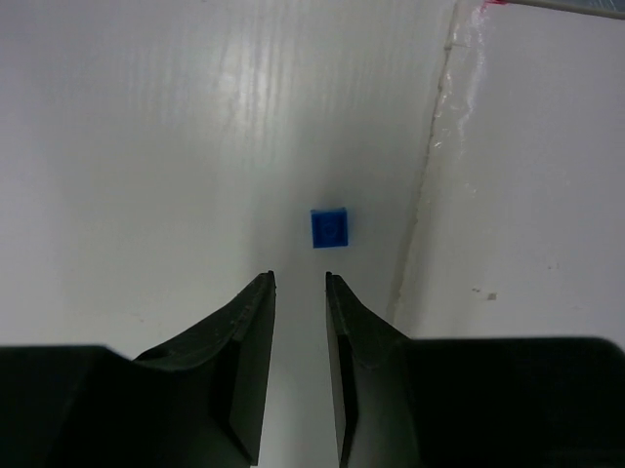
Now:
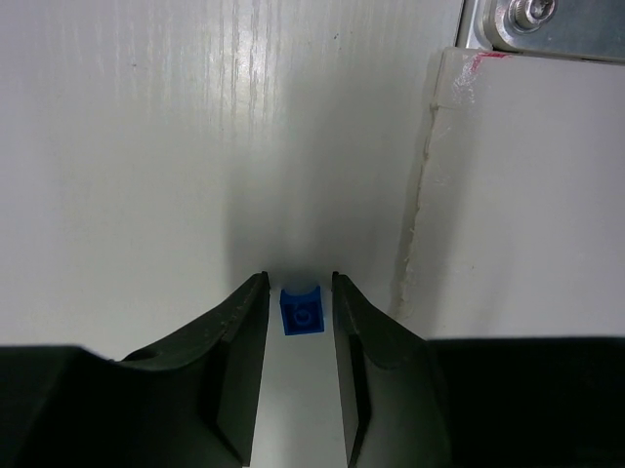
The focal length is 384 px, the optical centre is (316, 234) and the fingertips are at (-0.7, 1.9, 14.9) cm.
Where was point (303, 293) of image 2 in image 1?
[329, 210]
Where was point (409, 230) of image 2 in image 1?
[424, 155]
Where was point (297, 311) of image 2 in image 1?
[325, 224]
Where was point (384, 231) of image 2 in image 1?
[401, 157]
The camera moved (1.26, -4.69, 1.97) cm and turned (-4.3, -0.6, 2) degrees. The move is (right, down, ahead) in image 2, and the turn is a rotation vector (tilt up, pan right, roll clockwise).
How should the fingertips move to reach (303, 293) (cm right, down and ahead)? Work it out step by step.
In image 1: (329, 210)
Lens distortion: small
Corrected for the turn = (329, 210) rotated by (4.3, 0.6, -2) degrees = (332, 180)
Disparity in y = 180 - 293 = -113 px
Pixels from centre = 180 - 234 = -54 px
Depth = (focal length * move down - pixels from centre * move ahead) / disparity = (384 * (-4.69) - (-54) * 1.97) / (-113) = (-1800.96 - (-106.38)) / (-113) = -1694.58 / (-113) = 15.0 cm
Right of the camera = (x - centre x) * depth / focal length = (303 - 316) * 15.0 / 384 = -0.5 cm
Down from the camera = (y - centre y) * depth / focal length = (293 - 234) * 15.0 / 384 = 2.3 cm
Offset = (right, down, depth) - fingertips = (-0.5, 2.3, 15.0) - (-0.7, 1.9, 14.9) = (0.2, 0.4, 0.1) cm
If I closed now, would that point be between the fingertips? yes
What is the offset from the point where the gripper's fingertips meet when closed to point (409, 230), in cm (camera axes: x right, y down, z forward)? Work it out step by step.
In image 1: (424, 155)
Lens distortion: small
Corrected for the turn = (424, 155) rotated by (4.3, 0.6, -2) degrees = (427, 120)
Disparity in y = 120 - 230 = -110 px
Pixels from centre = 120 - 234 = -114 px
Depth = (focal length * move down - pixels from centre * move ahead) / disparity = (384 * (-4.69) - (-114) * 1.97) / (-110) = (-1800.96 - (-224.58)) / (-110) = -1576.38 / (-110) = 14.3 cm
Right of the camera = (x - centre x) * depth / focal length = (409 - 316) * 14.3 / 384 = 3.5 cm
Down from the camera = (y - centre y) * depth / focal length = (230 - 234) * 14.3 / 384 = -0.1 cm
Offset = (right, down, depth) - fingertips = (3.5, -0.1, 14.3) - (-0.7, 1.9, 14.9) = (4.2, -2.0, -0.6) cm
If I closed now, would that point be between the fingertips? maybe
